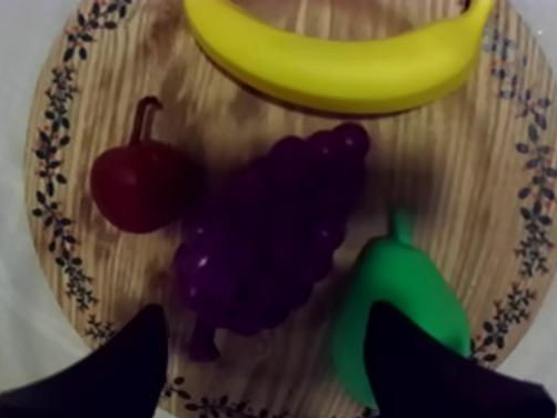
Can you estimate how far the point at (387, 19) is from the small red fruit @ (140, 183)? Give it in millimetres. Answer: 153 millimetres
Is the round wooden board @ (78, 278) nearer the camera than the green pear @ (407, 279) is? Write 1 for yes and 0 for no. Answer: 0
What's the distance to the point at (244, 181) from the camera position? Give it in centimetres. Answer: 20.0 centimetres
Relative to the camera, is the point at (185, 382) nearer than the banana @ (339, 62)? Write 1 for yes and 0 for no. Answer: 0
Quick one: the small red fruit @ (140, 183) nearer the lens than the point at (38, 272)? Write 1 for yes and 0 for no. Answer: 1
